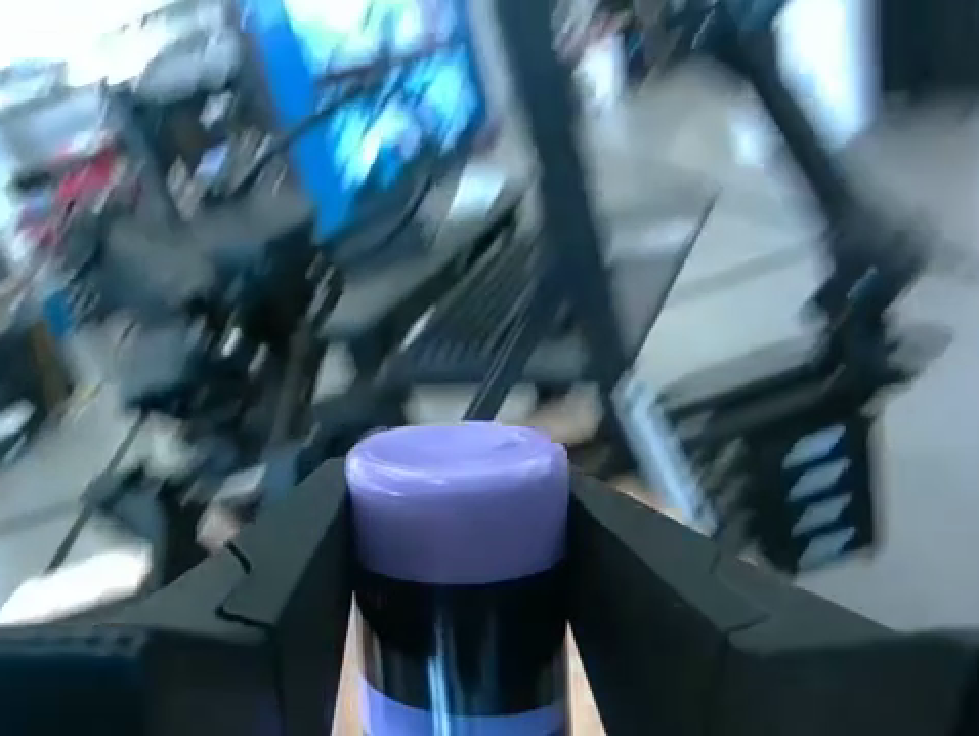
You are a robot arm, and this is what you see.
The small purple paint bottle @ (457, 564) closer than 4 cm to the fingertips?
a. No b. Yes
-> b
